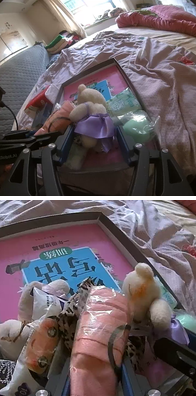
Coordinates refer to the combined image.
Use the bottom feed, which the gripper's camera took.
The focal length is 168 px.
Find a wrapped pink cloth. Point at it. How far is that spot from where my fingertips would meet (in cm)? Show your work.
Where the fingertips would meet: at (99, 362), depth: about 13.1 cm
Wrapped pink cloth: at (98, 341), depth: about 10.6 cm
Ahead = object depth - fingertip depth = 10.6 - 13.1 = -2.5 cm
Right of the fingertips: about 0.0 cm
Down from the fingertips: about -2.1 cm
Straight-line distance = sqrt(ahead^2 + right^2 + down^2) = sqrt((-2.5)^2 + 0.0^2 + (-2.1)^2) = 3.3 cm
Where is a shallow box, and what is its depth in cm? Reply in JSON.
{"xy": [117, 228], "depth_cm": 25.4}
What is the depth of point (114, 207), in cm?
34.5
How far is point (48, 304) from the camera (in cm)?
12.5
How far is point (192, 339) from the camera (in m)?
0.153
